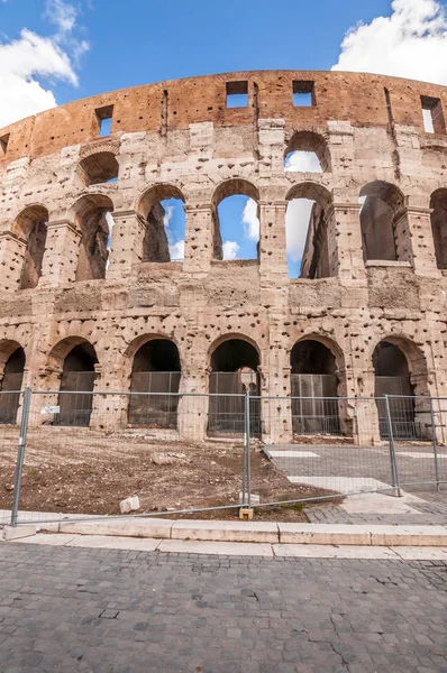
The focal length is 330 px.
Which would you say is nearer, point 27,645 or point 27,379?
point 27,645

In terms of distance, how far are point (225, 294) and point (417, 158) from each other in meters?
9.99

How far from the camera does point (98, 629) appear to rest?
203 centimetres

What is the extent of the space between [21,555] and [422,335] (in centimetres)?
1283

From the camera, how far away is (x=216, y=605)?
232 cm

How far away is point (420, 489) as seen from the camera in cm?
548

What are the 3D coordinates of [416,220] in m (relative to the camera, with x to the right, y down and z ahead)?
(7.57, -4.57, 13.10)

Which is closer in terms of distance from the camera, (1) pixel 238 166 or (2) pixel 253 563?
(2) pixel 253 563

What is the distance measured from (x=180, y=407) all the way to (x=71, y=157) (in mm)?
12701

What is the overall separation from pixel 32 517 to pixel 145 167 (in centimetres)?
1425

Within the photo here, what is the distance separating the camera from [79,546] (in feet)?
10.9

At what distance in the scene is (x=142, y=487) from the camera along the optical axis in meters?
5.49

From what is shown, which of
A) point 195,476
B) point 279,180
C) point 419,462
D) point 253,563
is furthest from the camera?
point 279,180

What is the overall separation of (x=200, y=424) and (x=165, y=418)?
169 centimetres

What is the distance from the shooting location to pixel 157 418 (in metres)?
12.5

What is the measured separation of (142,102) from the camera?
15469 mm

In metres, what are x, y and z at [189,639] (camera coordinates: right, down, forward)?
(-0.20, 1.79, 1.96)

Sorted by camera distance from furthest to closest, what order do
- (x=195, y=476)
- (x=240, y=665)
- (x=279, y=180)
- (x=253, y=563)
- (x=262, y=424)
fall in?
(x=279, y=180) → (x=262, y=424) → (x=195, y=476) → (x=253, y=563) → (x=240, y=665)

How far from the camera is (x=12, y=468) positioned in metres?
6.53

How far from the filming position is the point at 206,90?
15102mm

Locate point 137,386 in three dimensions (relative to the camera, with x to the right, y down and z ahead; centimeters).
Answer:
(-334, 194, 1296)

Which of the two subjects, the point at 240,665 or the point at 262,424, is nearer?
the point at 240,665

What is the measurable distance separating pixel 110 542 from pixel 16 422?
11774mm
